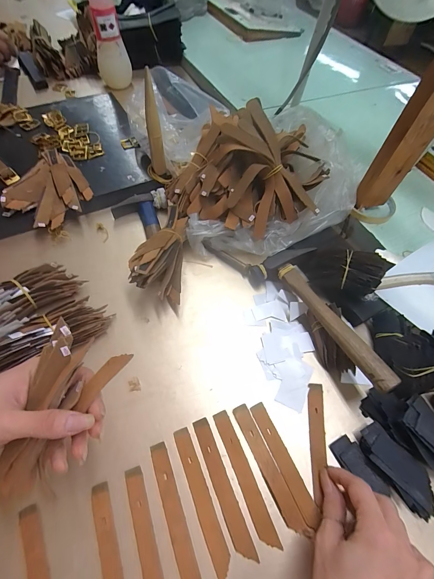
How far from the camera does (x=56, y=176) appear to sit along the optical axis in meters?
0.443

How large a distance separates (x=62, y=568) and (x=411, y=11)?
0.694m

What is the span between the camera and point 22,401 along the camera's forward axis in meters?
0.221

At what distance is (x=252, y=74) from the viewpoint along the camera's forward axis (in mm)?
886

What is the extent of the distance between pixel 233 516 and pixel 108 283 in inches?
12.02

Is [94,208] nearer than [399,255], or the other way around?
[399,255]

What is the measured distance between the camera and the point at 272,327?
1.234 feet

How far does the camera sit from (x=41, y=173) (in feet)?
1.467

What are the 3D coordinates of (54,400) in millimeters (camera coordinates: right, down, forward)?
(-127, 87, 223)

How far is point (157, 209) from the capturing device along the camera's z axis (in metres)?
0.476

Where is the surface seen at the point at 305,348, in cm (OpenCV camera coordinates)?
(11.3, 7.5, 36.3)

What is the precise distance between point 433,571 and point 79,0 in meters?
1.234

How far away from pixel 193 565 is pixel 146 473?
3.34 inches

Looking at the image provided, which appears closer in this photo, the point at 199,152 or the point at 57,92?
the point at 199,152

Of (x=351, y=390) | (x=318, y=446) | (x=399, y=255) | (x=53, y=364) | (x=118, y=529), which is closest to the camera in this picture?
(x=53, y=364)

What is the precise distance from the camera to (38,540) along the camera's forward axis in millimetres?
258

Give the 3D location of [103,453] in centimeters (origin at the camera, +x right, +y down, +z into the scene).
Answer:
(-11.6, 16.8, 29.2)

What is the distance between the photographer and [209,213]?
41.5cm

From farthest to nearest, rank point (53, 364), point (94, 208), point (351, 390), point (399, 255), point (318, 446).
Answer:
point (94, 208), point (399, 255), point (351, 390), point (318, 446), point (53, 364)

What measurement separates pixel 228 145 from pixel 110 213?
21.4 centimetres

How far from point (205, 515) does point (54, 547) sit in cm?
13.7

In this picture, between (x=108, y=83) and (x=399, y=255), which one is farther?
(x=108, y=83)

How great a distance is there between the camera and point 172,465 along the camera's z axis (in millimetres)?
289
